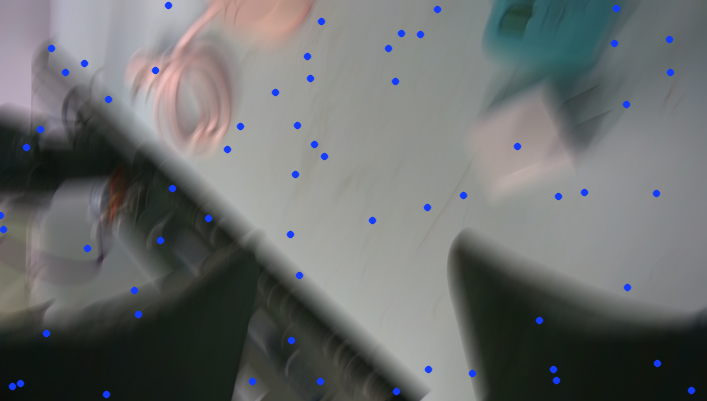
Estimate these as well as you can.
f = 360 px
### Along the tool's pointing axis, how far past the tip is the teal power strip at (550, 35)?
7.5 centimeters

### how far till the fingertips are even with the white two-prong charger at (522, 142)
5.0 centimeters

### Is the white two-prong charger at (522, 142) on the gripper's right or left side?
Right

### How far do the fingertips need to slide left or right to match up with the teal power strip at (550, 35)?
8.7 centimeters right

